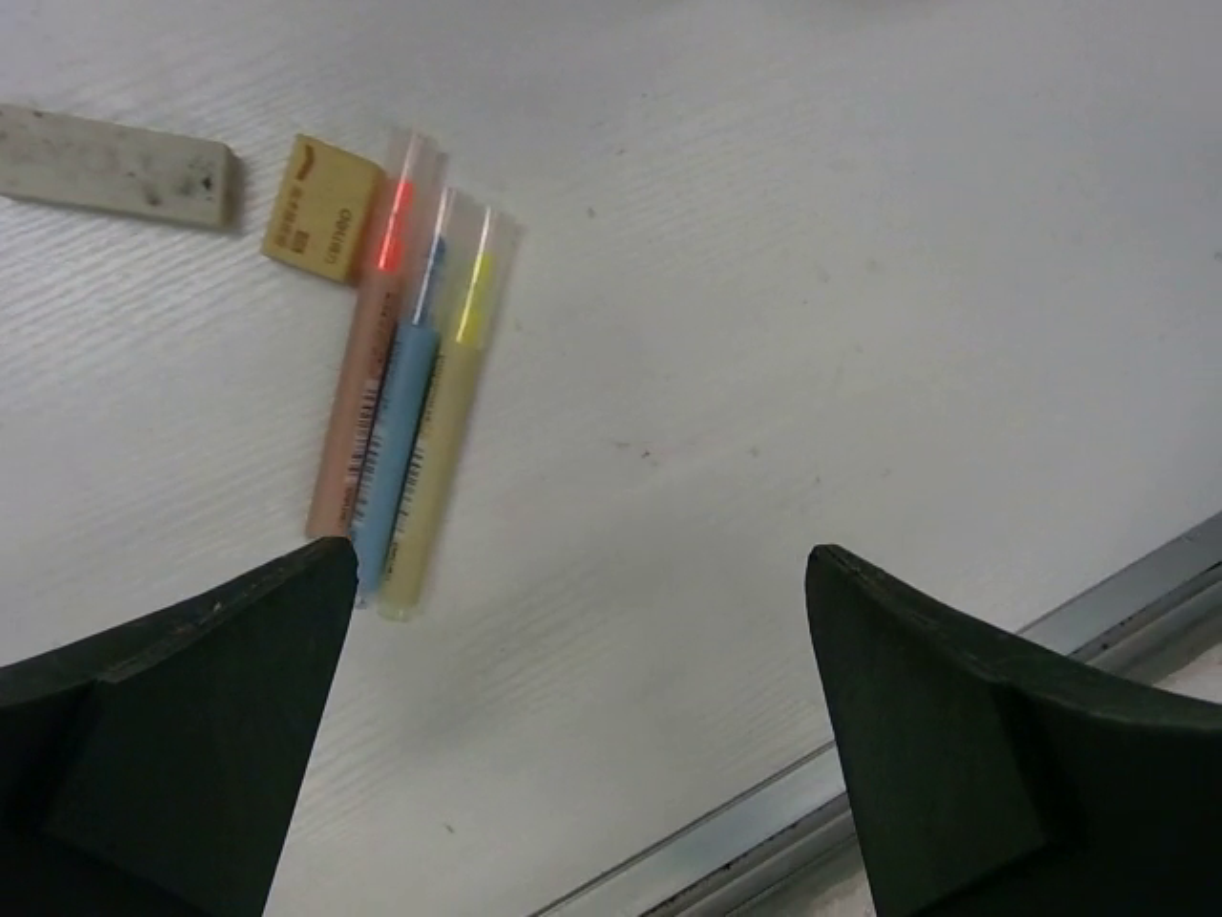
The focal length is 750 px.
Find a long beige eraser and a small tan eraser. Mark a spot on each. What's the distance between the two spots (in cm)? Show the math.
Long beige eraser: pixel (119, 167), depth ≈ 17.9 cm
Small tan eraser: pixel (321, 207), depth ≈ 18.9 cm
Difference in the image plane ≈ 4.6 cm
Depth difference = 18.9 - 17.9 = 1.0 cm
Straight-line distance = √(difference in the image plane² + depth difference²) = √(4.6² + 1.0²) = 4.7 cm
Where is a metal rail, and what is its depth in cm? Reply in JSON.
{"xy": [1093, 616], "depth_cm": 27.6}
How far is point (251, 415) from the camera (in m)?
0.202
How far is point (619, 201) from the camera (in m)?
0.217
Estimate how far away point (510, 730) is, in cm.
23.0
